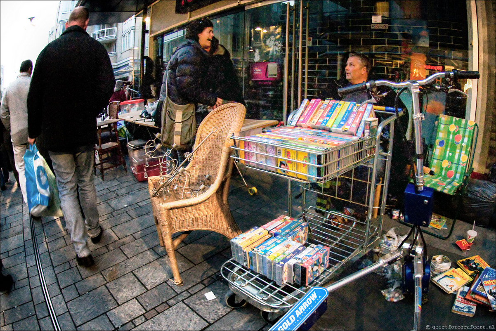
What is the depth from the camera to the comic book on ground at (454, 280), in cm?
273.6
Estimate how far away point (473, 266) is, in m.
2.891
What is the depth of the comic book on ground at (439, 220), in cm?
358.0
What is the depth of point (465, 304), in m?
2.492
